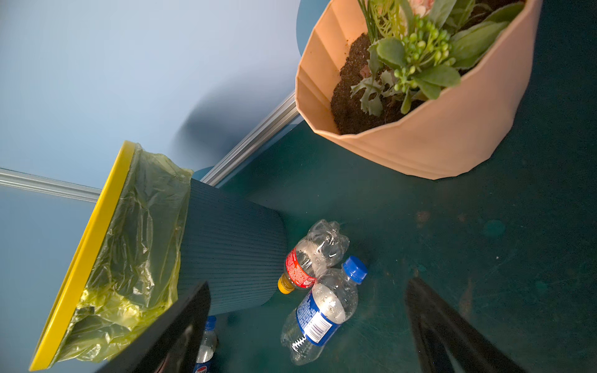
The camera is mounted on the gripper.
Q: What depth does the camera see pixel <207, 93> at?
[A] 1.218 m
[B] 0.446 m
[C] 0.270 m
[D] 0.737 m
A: B
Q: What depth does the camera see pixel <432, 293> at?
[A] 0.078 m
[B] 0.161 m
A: A
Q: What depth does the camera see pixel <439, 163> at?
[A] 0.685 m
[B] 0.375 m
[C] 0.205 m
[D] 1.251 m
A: C
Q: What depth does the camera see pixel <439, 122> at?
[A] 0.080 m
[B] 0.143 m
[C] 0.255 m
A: B
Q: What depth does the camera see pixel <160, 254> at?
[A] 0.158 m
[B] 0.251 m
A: B
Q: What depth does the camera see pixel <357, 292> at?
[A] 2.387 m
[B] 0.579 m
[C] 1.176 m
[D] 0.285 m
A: D
